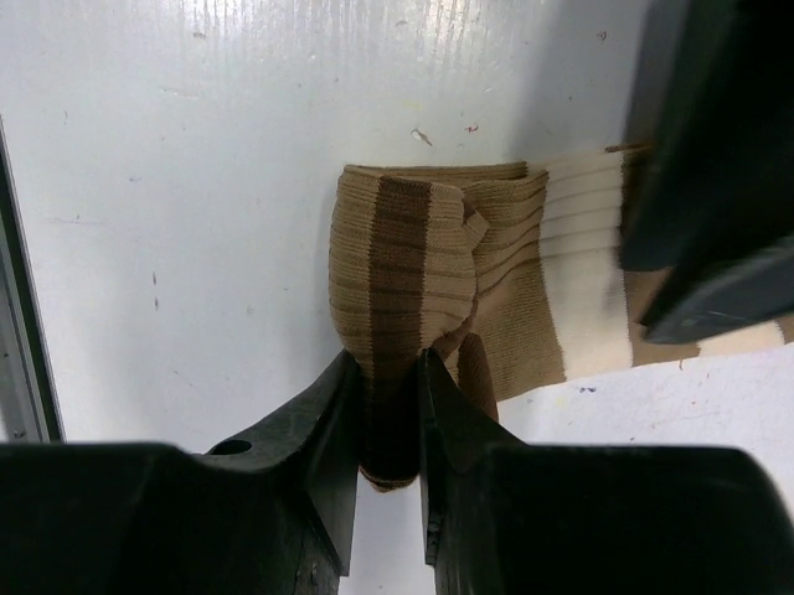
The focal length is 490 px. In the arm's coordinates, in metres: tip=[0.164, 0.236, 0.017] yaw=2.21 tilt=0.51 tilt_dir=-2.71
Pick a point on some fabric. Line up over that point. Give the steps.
Fabric: at (484, 265)
Where the gripper would land: (389, 355)
Gap right in the image ≈ 0.028 m
Gap up in the image ≈ 0.028 m
Image right, in the arm's axes = (cos(yaw), sin(yaw)) = (cos(2.21), sin(2.21)) = (-0.597, 0.803)
Image up, in the arm's axes = (-sin(yaw), cos(yaw)) = (-0.803, -0.597)
Move = gap right × image right + gap up × image up = 0.028 × (-0.597, 0.803) + 0.028 × (-0.803, -0.597) = (-0.039, 0.006) m
Target = tip + move = (0.164, 0.236) + (-0.039, 0.006) = (0.125, 0.242) m
Distance to move = √((-0.039)² + 0.006²) = 0.039 m
Lined up already (within 0.02 m)? 0.039 ≥ 0.02, so no
